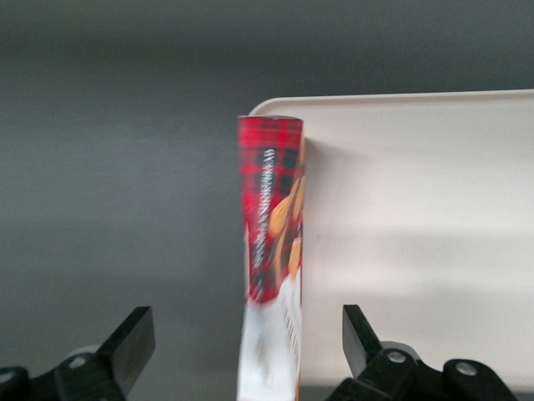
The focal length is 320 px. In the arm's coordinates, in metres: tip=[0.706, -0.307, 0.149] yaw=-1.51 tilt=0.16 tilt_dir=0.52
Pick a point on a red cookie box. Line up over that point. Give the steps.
Red cookie box: at (270, 250)
Where the gripper would land: (255, 285)
Offset right in the picture ≈ 0.010 m
Offset up in the picture ≈ 0.021 m
Picture right, in the arm's axes = (cos(yaw), sin(yaw)) = (cos(-1.51), sin(-1.51)) = (0.061, -0.998)
Picture up, in the arm's axes = (-sin(yaw), cos(yaw)) = (0.998, 0.061)
Move = offset right * picture right + offset up * picture up = 0.010 * (0.061, -0.998) + 0.021 * (0.998, 0.061) = (0.022, -0.009) m
New position = tip + move = (0.706, -0.307) + (0.022, -0.009) = (0.728, -0.316) m
Distance to move = sqrt(0.022^2 + (-0.009)^2) = 0.024 m
Lined up already (within 0.02 m)? 0.024 >= 0.02, so no
